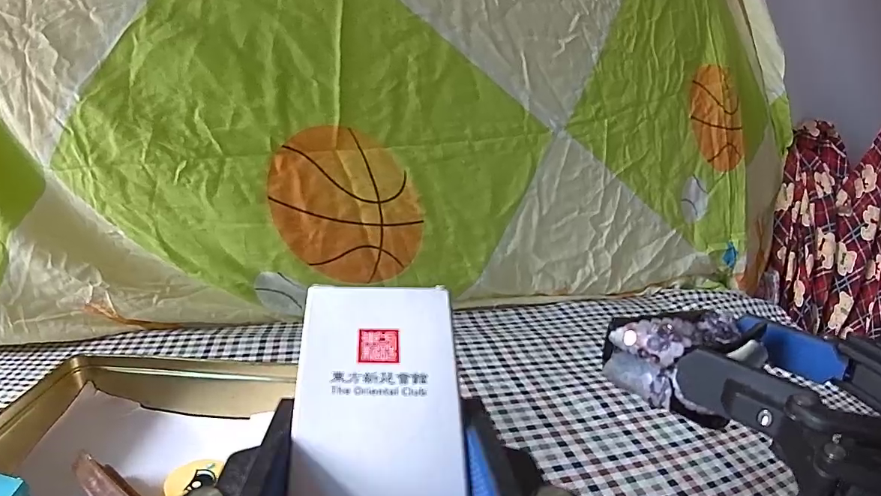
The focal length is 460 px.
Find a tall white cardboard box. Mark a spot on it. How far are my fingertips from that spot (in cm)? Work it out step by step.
Where the fingertips would meet: at (378, 415), depth ≈ 13.1 cm
Tall white cardboard box: at (378, 436), depth ≈ 10.1 cm
Forward = object depth - fingertip depth = 10.1 - 13.1 = -3.0 cm
Right of the fingertips ≈ 0.0 cm
Down from the fingertips ≈ -0.3 cm
Total distance = √(forward² + right² + down²) = √((-3.0)² + 0.0² + (-0.3)²) = 3.0 cm
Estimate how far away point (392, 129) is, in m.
0.423
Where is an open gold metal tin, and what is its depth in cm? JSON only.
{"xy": [18, 421], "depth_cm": 21.5}
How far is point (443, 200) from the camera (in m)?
0.456
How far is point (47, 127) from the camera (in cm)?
34.9
